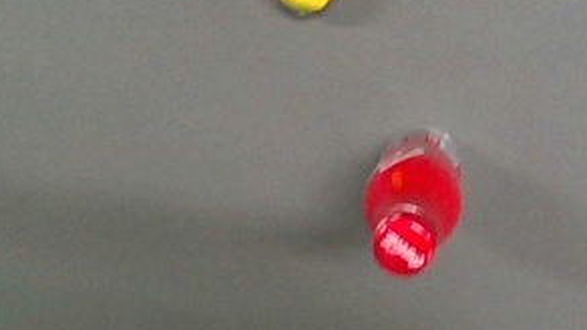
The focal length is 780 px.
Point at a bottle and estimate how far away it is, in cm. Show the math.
Pixel: (413, 192)
Opposite edges: (364, 203), (461, 203)
Apparent size = 461 − 364 = 97 px
Real size ≈ 5.0 cm
Distance from the camera = focal length × real size ÷ apparent size = 780 × 5.0 ÷ 97 = 40.2 cm
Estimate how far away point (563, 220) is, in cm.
51.4
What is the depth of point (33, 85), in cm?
50.7
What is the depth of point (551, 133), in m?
0.499
